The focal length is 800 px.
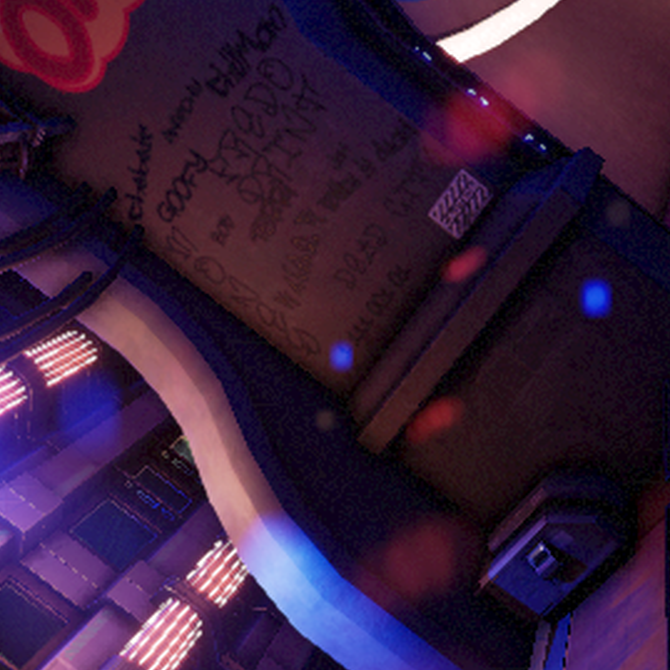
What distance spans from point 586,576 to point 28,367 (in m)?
9.69

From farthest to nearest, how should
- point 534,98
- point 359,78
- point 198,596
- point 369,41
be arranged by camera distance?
point 534,98, point 369,41, point 198,596, point 359,78

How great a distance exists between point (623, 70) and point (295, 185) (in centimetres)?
1720

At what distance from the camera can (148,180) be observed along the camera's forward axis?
540 inches

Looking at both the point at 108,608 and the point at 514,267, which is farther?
the point at 108,608

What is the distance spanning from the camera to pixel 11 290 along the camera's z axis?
56.6 feet

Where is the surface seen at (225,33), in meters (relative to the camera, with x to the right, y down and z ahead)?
(-1.55, -4.55, 12.34)

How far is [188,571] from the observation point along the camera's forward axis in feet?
44.5

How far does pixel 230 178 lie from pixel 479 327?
4718mm

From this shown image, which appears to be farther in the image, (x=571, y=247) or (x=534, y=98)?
(x=534, y=98)

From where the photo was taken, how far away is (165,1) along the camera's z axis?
12.5m

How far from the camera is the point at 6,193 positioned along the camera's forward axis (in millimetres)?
12961

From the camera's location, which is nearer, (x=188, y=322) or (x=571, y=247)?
(x=571, y=247)

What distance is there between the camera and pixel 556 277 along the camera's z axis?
11.2m

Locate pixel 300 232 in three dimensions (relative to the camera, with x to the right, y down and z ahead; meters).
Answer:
(-0.46, -1.65, 13.01)

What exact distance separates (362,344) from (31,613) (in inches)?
249

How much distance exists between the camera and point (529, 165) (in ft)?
45.1

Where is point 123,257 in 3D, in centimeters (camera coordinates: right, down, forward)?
(-318, -122, 1308)

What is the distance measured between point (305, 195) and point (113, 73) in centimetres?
363

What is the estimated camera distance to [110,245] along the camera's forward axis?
13.5m

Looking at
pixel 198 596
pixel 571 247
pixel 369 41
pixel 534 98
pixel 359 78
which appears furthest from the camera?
pixel 534 98

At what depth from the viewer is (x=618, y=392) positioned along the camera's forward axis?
37.6ft

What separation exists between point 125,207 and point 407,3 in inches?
331
